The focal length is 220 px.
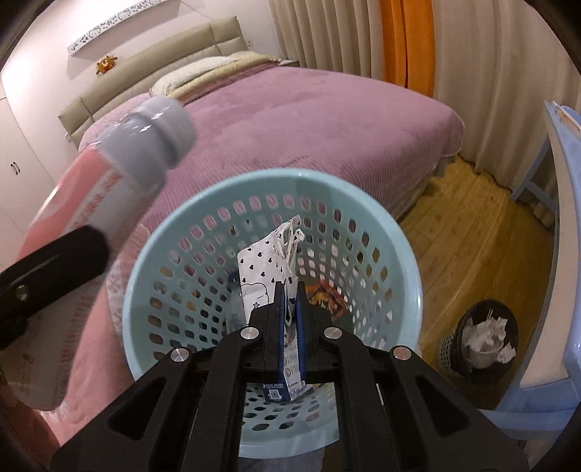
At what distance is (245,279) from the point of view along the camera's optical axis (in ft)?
0.47

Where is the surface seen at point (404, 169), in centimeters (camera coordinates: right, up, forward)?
(34.2, 20.1, 59.3)

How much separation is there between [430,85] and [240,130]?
4.275 ft

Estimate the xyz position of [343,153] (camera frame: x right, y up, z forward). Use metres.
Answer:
(0.132, 0.205, 0.525)

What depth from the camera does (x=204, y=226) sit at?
0.26 meters

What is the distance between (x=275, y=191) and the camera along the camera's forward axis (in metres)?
0.25

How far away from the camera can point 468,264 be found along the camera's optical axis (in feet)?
2.53

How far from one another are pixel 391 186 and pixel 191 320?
23.81 inches

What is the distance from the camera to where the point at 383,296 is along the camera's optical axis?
186 mm

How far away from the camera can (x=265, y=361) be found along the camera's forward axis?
0.223 ft

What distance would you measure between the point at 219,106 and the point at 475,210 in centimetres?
147.8

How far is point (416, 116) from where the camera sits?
0.61 meters

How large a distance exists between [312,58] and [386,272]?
2.29m

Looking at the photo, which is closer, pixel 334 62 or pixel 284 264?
pixel 284 264

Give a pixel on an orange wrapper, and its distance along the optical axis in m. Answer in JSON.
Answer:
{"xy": [326, 293], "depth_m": 0.331}

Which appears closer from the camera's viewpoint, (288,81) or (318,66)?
(288,81)

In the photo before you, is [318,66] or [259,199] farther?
[318,66]

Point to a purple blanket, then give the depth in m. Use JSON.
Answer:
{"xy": [309, 127], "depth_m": 0.630}

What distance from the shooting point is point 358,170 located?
505 mm
